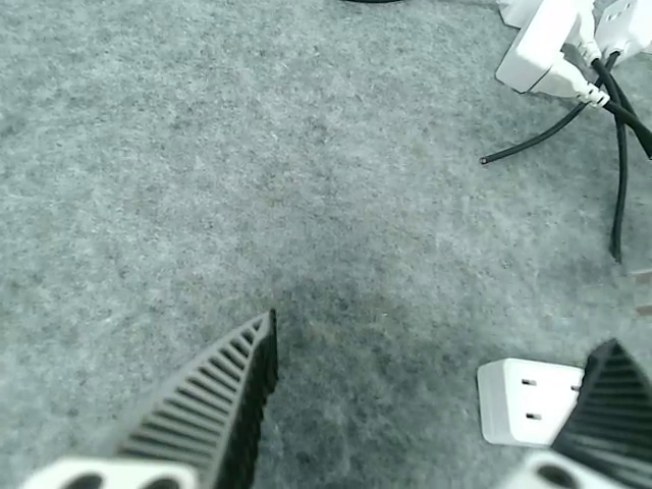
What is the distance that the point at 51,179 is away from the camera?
0.168 meters

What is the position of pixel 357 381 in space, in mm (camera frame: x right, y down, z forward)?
(12, 51, 171)

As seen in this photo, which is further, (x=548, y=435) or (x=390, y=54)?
(x=390, y=54)

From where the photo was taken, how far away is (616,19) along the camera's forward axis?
0.946ft

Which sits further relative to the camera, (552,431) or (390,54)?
(390,54)

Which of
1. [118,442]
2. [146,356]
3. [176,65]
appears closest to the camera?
[118,442]

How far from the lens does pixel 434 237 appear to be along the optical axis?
0.681 ft

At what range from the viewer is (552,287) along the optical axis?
0.708ft

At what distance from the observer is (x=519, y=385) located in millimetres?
169

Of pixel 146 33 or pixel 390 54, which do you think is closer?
pixel 146 33

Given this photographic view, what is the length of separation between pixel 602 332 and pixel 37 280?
23.4 cm

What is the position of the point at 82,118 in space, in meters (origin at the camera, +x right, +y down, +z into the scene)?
(-0.095, -0.050, 0.182)

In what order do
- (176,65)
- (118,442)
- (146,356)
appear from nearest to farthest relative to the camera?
(118,442), (146,356), (176,65)

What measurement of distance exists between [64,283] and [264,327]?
0.084m

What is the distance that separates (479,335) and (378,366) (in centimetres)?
4.9

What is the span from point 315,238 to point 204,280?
0.048 m

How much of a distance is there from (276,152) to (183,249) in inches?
2.39

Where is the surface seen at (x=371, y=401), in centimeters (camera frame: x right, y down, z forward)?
(1.7, 5.7, 17.0)

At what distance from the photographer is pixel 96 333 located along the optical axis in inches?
6.00

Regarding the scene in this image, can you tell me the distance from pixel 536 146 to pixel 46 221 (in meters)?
0.237

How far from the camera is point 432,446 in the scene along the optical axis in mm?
170

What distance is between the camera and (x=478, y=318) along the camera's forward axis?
7.77 inches

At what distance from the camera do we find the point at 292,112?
21.4 cm
